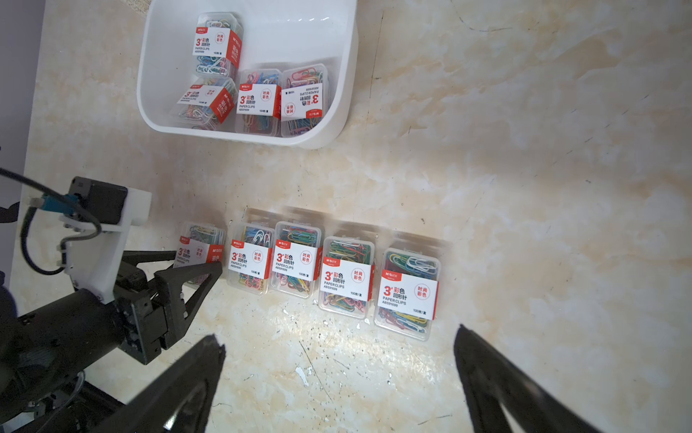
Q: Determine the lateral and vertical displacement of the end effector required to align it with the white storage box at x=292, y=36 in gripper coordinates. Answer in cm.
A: left 6.0, up 13.2
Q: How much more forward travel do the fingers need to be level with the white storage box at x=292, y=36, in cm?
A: 28.6
